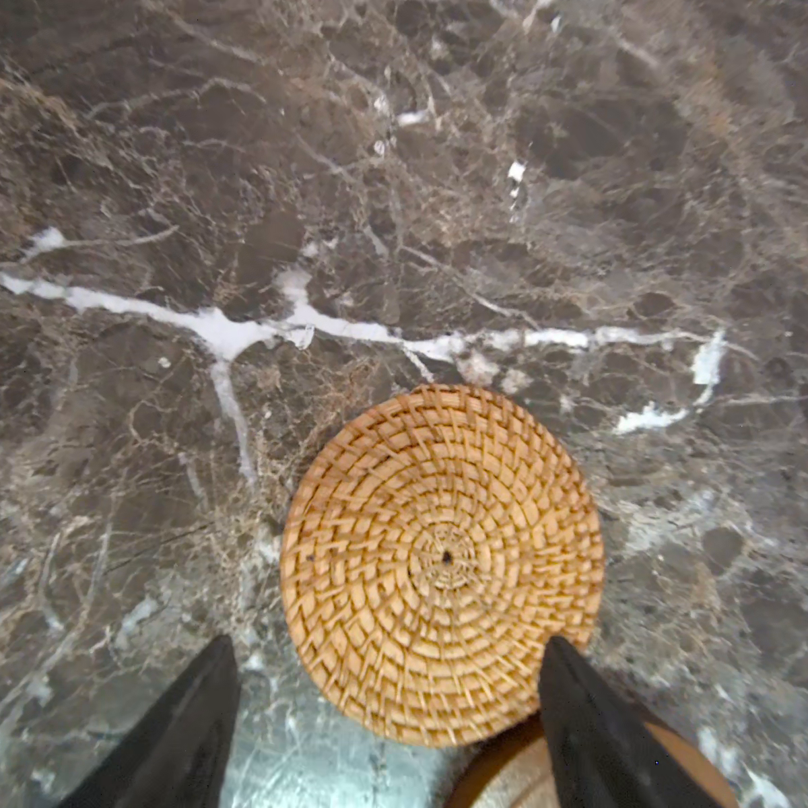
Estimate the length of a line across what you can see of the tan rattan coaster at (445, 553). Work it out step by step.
Physical size ≈ 10.5 cm
Edges: (333, 703), (544, 429)
Size in pixels = √((544 − 333)² + (703 − 429)²) = 346 px
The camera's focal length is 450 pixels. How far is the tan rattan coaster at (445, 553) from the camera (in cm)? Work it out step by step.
Depth = focal length × physical size / size in pixels = 450 × 10.5 / 346 = 13.7 cm
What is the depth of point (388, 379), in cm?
15.2
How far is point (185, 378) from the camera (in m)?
0.14
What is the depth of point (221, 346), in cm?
14.4
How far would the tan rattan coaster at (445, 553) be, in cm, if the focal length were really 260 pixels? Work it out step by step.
Depth = focal length × physical size / size in pixels = 260 × 10.5 / 346 = 7.9 cm
